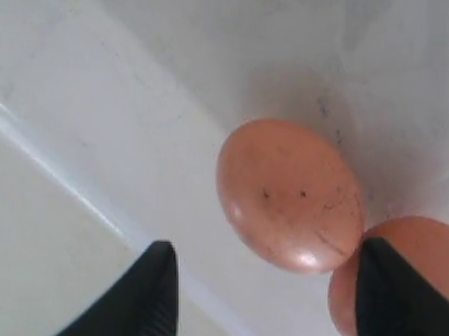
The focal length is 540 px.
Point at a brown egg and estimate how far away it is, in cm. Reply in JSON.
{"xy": [289, 193], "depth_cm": 15.5}
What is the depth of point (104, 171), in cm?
21.5
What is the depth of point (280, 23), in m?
0.179
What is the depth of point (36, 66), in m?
0.193
